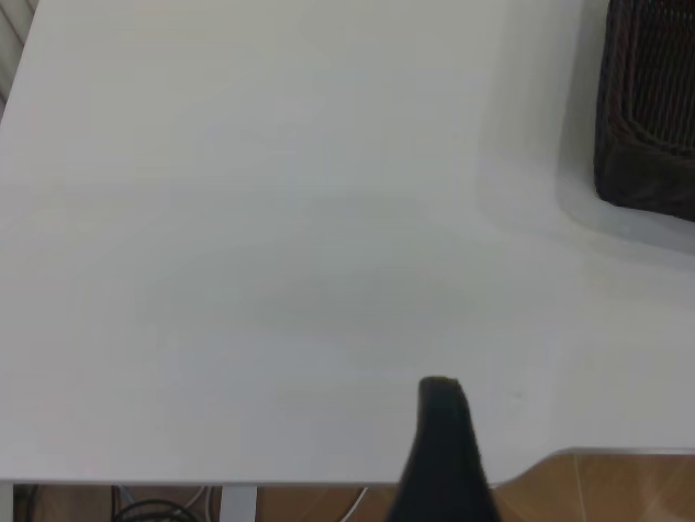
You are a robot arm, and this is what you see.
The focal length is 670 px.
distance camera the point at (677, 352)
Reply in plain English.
Seen from the camera, the point at (677, 352) lies at a depth of 49.4 cm.
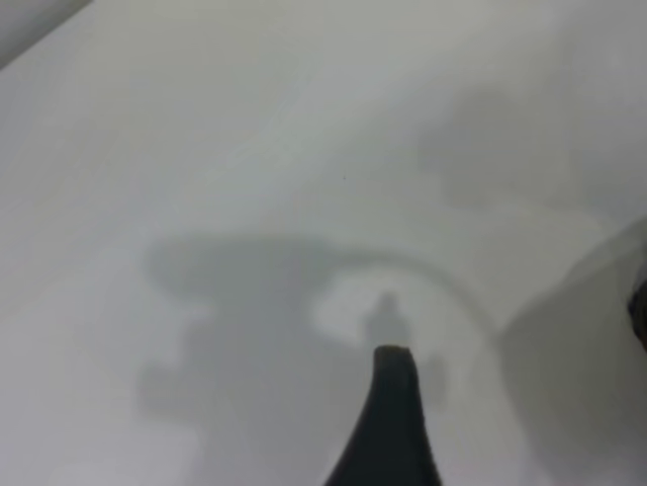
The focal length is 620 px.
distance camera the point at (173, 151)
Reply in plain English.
Seen from the camera, the point at (173, 151) lies at a depth of 34.2 cm.
